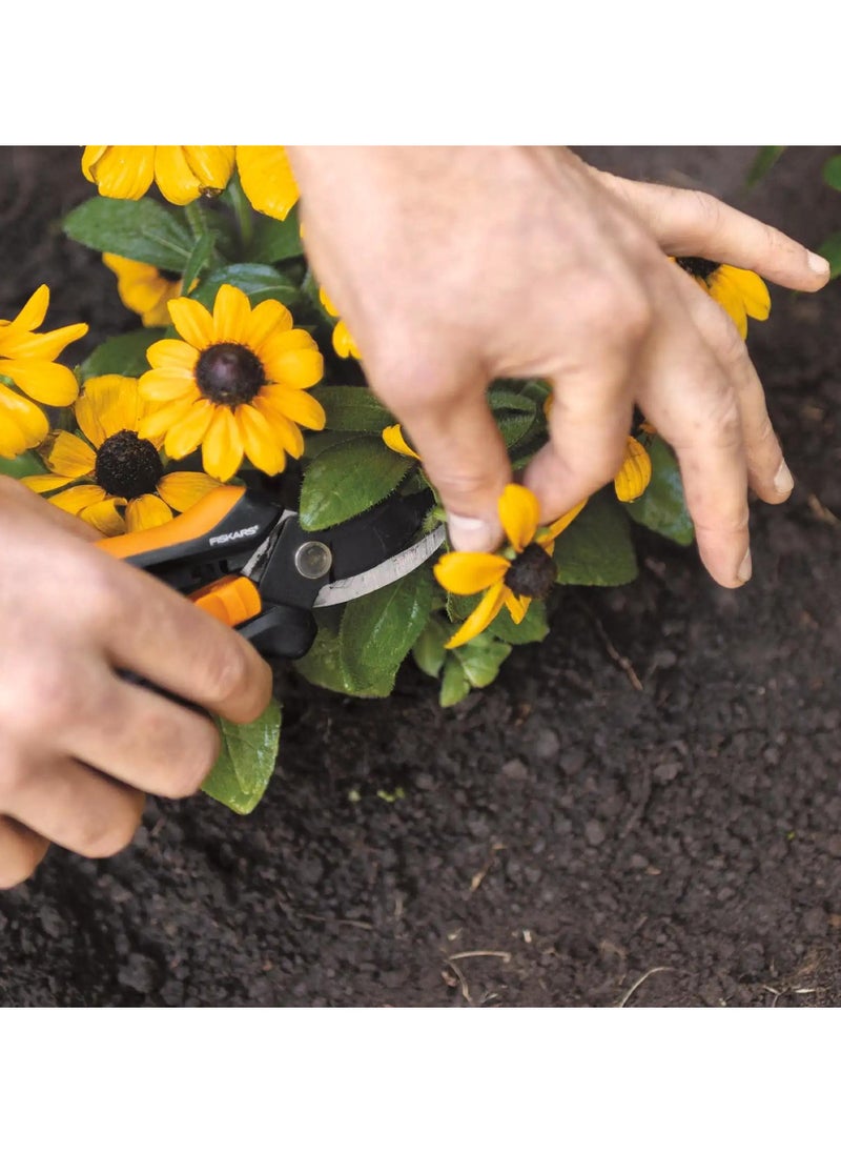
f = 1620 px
Depth reading at the pruning shears located at column 277, row 562? Measure in cm.
Answer:
From the look of it, the pruning shears located at column 277, row 562 are 49.5 cm from the camera.
Estimate depth: point column 668, row 691. Measure in cm.
Answer:
Point column 668, row 691 lies at roughly 66.1 cm from the camera.
Can you tell how far point column 369, row 630 is from the camera? Measure in cm.
Answer:
The estimated depth of point column 369, row 630 from the camera is 53.8 cm.
Please identify which of point column 786, row 317 and point column 105, row 811 is nearest the camera.
Answer:
Between point column 786, row 317 and point column 105, row 811, the one more in the foreground is point column 105, row 811.
Please compute the straight-line distance between point column 105, row 811 and the pruning shears located at column 277, row 562. Measure in cm.
Answer:
The segment joining point column 105, row 811 and the pruning shears located at column 277, row 562 has a length of 9.8 cm.
how far between point column 668, row 691 and point column 369, row 630
Measure in cm.
Answer:
A string stretched from point column 668, row 691 to point column 369, row 630 would measure 17.3 cm.
